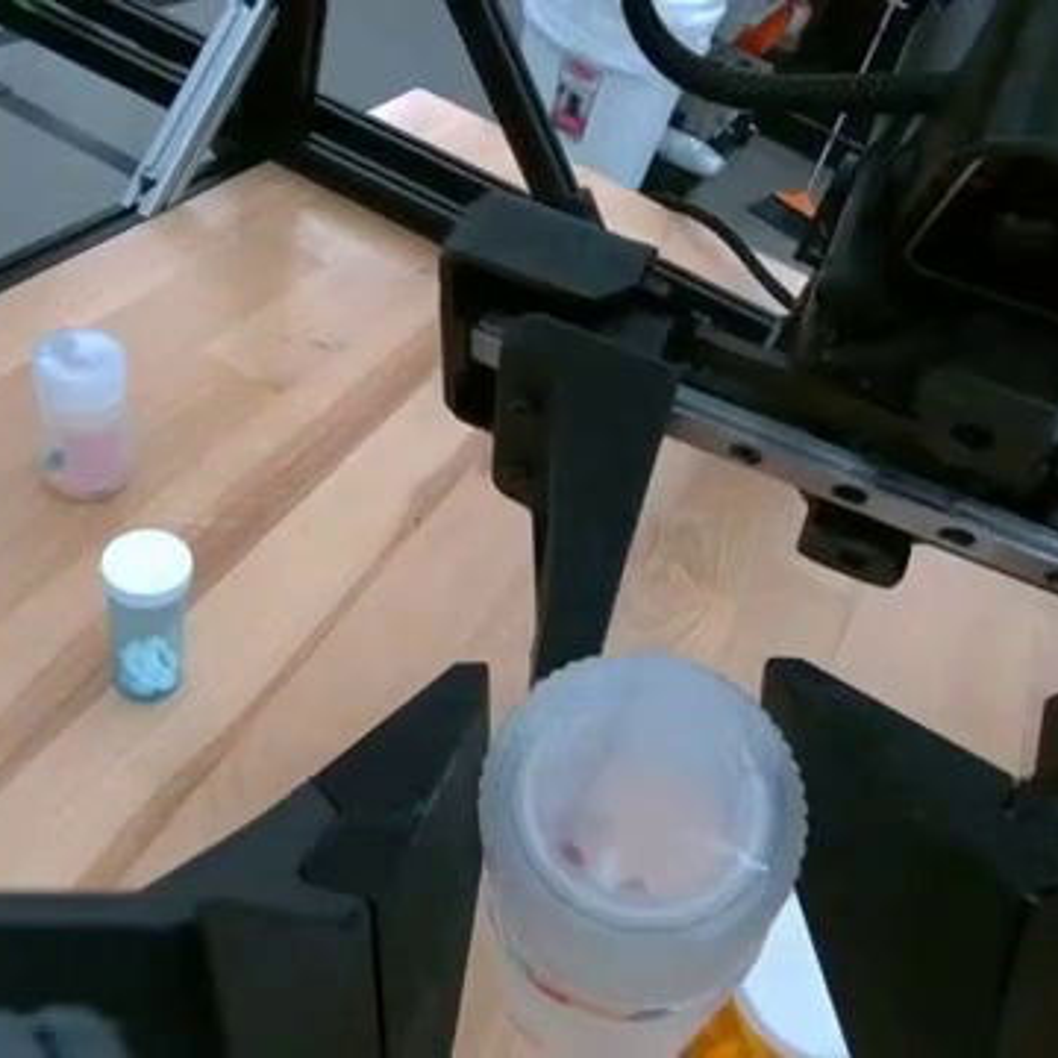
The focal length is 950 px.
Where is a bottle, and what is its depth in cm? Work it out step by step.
Location: (77, 362)
Edges: (76, 329), (89, 499)
Size in the image = √((89 - 76)² + (499 - 329)²) = 170 px
Physical size ≈ 6.6 cm
Depth = focal length × physical size / size in the image = 950 × 6.6 / 170 = 36.9 cm
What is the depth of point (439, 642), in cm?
37.5
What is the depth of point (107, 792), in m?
0.299
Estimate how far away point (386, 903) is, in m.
0.061
